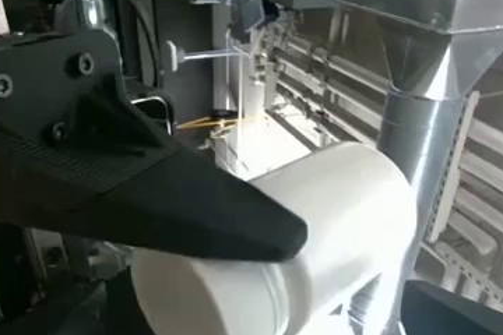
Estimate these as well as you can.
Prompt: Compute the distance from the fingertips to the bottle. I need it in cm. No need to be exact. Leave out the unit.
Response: 2

